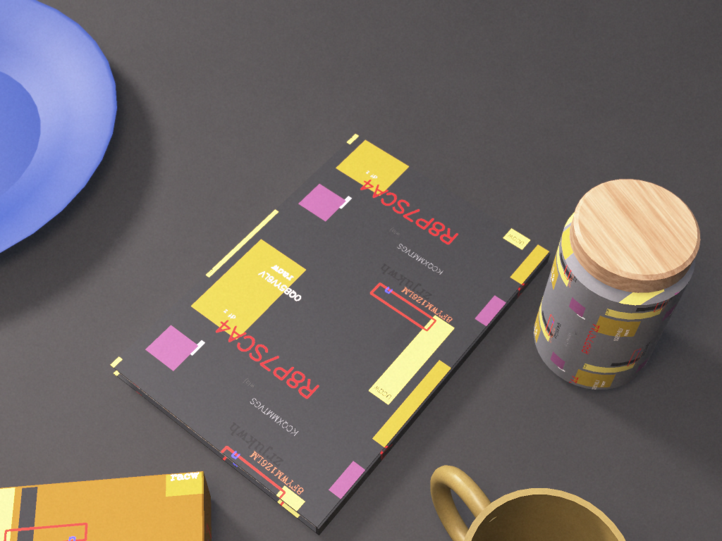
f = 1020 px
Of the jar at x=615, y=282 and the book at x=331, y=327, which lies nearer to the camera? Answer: jar
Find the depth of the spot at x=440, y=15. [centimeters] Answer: 75
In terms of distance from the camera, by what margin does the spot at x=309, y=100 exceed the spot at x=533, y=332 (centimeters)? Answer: 10
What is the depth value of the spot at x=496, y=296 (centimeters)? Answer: 60
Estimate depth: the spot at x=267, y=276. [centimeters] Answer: 61
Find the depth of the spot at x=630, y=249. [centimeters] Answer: 49
